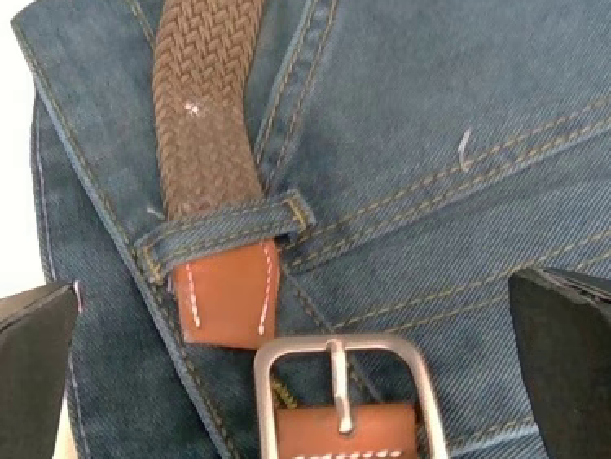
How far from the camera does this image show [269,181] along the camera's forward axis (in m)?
0.152

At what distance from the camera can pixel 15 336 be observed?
0.245 ft

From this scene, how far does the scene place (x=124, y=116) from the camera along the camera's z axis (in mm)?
157

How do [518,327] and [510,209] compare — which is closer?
[518,327]

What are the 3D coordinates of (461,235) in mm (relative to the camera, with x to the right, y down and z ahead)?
(35, 1, 145)

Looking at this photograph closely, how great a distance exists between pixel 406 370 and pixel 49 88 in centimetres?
11.1

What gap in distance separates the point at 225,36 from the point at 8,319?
10.4cm

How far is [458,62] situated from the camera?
0.537ft

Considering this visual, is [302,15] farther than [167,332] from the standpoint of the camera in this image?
Yes

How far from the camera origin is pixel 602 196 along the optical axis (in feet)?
0.476

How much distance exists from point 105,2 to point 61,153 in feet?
0.149

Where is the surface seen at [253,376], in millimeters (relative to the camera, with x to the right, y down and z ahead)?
(-10, 29, 126)

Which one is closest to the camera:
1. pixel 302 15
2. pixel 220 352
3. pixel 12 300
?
pixel 12 300

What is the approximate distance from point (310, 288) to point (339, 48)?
2.60 inches

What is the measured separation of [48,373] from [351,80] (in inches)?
4.26

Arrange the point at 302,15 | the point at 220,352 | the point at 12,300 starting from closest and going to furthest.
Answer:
the point at 12,300 < the point at 220,352 < the point at 302,15

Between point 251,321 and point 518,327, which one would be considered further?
point 251,321

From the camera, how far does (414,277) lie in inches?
5.56

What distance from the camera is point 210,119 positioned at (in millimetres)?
152

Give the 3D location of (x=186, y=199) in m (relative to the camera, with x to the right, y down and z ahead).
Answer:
(-0.026, -0.007, 0.141)

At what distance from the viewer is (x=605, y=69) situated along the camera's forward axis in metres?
0.158

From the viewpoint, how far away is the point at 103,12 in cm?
17.3
